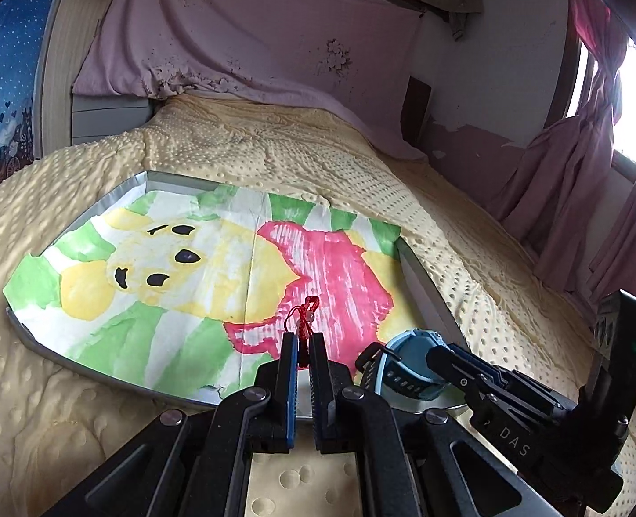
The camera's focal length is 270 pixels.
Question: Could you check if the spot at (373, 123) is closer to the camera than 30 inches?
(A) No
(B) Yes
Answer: (A)

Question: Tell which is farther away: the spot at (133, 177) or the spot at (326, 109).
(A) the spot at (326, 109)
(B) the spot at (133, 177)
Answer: (A)

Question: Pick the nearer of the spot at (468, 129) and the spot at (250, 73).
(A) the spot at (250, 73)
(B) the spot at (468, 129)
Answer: (A)

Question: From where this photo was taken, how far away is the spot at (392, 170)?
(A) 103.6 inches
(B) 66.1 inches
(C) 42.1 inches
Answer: (C)

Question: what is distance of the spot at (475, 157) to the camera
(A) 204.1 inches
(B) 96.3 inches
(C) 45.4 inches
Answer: (C)

